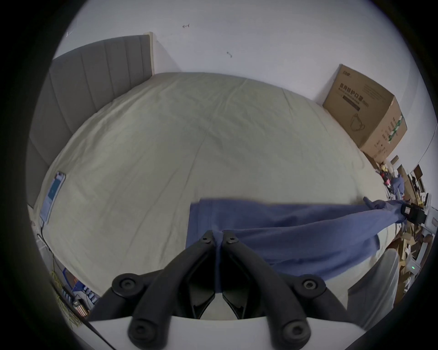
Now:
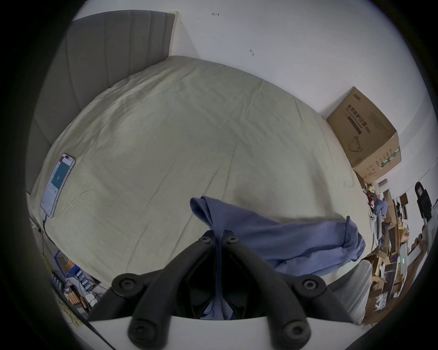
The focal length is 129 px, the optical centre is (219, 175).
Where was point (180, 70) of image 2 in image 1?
[159, 85]
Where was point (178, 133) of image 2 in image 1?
[145, 140]
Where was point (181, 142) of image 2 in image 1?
[146, 148]
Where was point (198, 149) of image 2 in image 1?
[161, 151]
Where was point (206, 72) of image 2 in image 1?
[184, 82]
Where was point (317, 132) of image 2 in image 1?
[311, 117]
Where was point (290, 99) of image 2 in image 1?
[277, 91]
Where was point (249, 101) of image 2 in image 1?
[227, 98]
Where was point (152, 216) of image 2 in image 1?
[113, 218]
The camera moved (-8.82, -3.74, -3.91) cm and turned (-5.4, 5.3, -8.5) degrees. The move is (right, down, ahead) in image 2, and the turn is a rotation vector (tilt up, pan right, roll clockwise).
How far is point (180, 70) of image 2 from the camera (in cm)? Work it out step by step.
Same point in image 1: (159, 85)
Lens distortion: too large to triangulate
Depth ≈ 49.4 cm
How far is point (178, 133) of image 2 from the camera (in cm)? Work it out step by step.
Same point in image 1: (145, 140)
Lens distortion: too large to triangulate
Depth ≈ 28.3 cm
